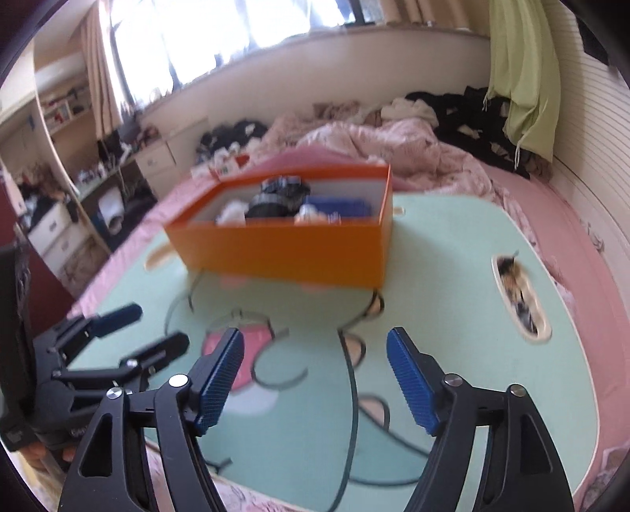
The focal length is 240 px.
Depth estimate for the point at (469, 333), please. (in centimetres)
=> 15.0
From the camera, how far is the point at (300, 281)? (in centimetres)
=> 22.5
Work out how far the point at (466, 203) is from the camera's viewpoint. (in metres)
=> 0.277
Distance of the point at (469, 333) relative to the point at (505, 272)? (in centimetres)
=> 9.0
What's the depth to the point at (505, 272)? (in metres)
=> 0.184
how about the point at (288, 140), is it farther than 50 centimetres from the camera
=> yes
